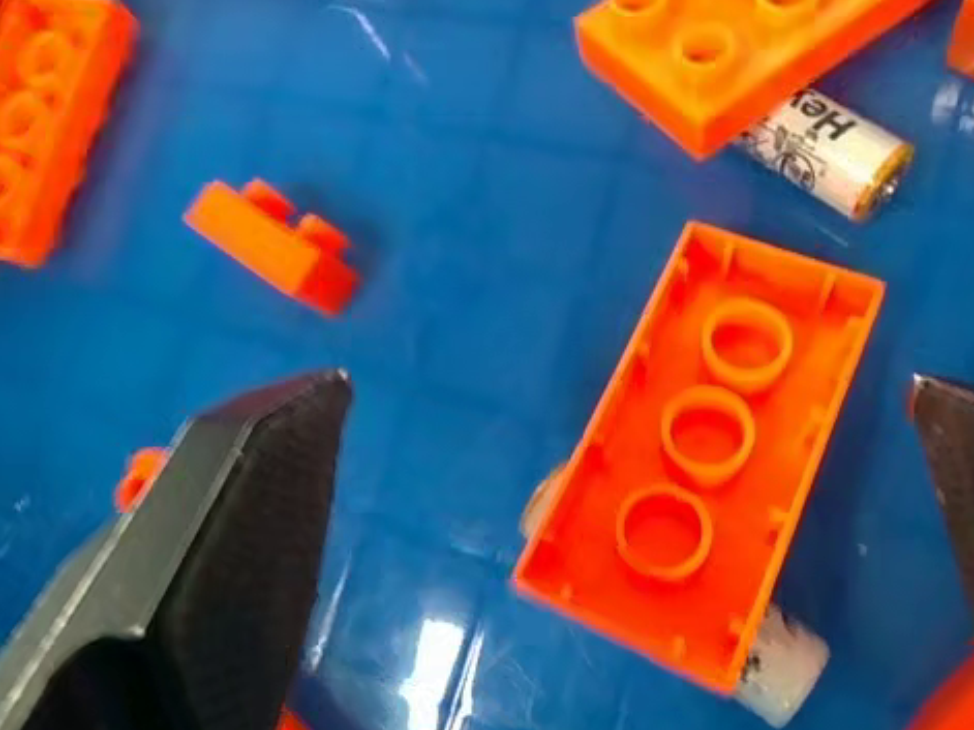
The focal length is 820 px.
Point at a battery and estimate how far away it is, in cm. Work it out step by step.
Position in the image: (822, 145)
Edge pixels: (770, 114), (895, 191)
Span in the image = sqrt((895 - 770)^2 + (191 - 114)^2) = 147 px
Actual span ≈ 2.4 cm
Distance from the camera = focal length * actual span / span in the image = 820 * 2.4 / 147 = 13.4 cm
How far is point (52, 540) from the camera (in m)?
0.172
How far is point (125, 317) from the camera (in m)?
0.180
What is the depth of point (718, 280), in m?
0.127
